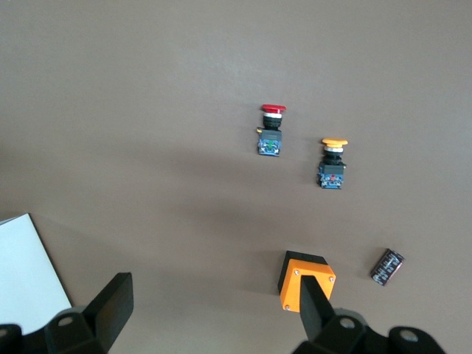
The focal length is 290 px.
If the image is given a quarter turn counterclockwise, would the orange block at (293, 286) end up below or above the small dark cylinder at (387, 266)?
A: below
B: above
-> A: below
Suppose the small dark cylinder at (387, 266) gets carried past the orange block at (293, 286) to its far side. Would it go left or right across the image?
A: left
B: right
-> A: left
